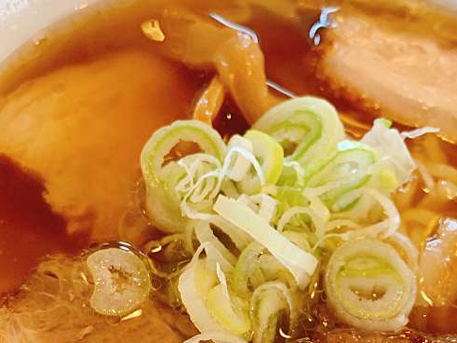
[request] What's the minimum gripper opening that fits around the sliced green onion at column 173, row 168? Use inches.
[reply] 0.8 inches
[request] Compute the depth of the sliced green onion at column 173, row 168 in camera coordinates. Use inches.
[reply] 10.5 inches
